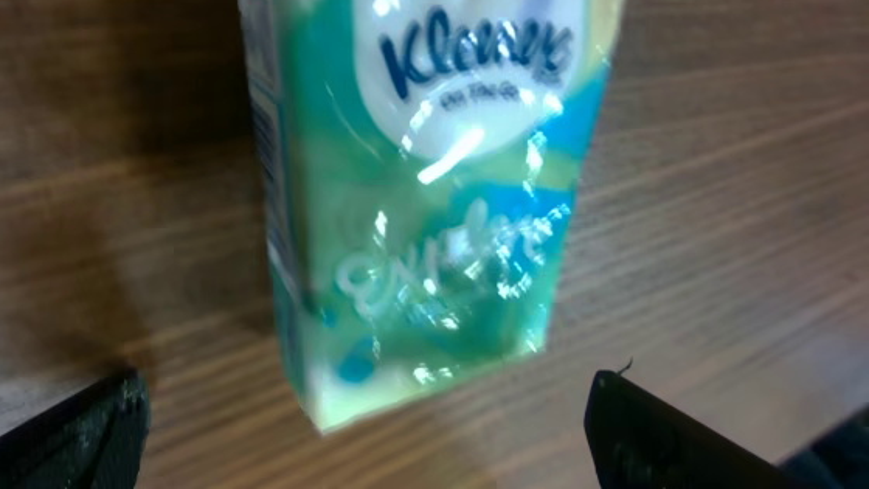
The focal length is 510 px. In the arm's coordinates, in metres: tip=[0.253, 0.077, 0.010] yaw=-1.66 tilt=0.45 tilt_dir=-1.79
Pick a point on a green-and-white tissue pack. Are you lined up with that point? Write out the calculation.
Green-and-white tissue pack: pixel (429, 62)
Spot straight below the gripper: (366, 393)
Gap right in the picture ≈ 0.006 m
Gap up in the picture ≈ 0.062 m
Picture right, in the arm's axes = (cos(yaw), sin(yaw)) = (cos(-1.66), sin(-1.66)) = (-0.089, -0.996)
Picture up, in the arm's axes = (-sin(yaw), cos(yaw)) = (0.996, -0.089)
Move = gap right × picture right + gap up × picture up = 0.006 × (-0.089, -0.996) + 0.062 × (0.996, -0.089) = (0.061, -0.011) m
New position = tip + move = (0.253, 0.077) + (0.061, -0.011) = (0.314, 0.066) m
Length of the move = √(0.061² + (-0.011)²) = 0.062 m
Lined up (within 0.02 m)? 0.062 ≥ 0.02, so no
